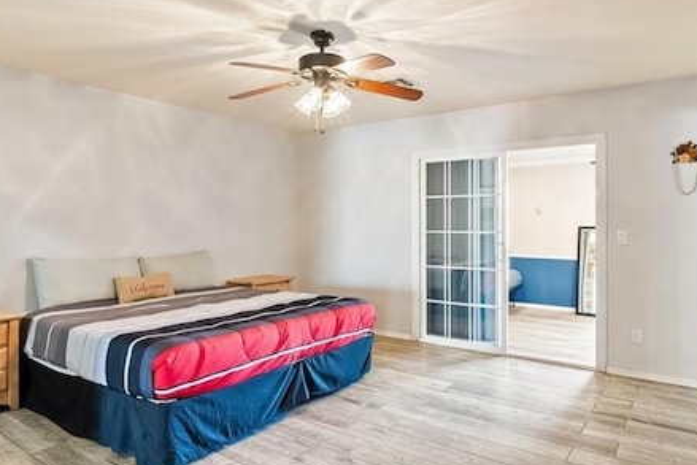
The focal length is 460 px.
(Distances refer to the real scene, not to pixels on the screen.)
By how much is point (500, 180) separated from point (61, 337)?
12.9ft

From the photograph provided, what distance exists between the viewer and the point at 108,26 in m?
2.82

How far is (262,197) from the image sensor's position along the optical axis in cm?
573

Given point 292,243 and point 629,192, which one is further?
point 292,243

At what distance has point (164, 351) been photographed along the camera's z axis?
99.9 inches

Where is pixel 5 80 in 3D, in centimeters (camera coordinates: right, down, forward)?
(-264, -117, 365)

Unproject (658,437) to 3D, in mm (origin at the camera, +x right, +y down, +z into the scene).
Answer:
(1915, 1265, 2792)

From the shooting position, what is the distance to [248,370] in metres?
2.95

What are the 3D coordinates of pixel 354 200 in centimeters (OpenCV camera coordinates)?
(9, -39, 566)

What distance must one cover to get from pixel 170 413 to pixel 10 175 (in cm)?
247

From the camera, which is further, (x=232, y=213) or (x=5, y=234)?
(x=232, y=213)

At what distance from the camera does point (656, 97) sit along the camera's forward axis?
3.77 meters

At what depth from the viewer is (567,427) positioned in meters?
2.96

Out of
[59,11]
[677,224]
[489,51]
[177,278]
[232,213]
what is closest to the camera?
[59,11]

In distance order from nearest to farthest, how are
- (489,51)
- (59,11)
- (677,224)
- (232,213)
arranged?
(59,11) < (489,51) < (677,224) < (232,213)

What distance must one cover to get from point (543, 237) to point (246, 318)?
5.48m

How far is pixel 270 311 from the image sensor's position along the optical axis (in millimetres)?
3499

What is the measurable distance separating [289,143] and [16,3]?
11.9 feet

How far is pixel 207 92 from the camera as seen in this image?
432 centimetres

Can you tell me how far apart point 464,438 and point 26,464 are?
2515 millimetres

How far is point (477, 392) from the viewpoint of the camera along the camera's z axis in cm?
360

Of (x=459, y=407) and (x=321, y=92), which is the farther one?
(x=459, y=407)

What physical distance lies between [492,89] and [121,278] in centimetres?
365
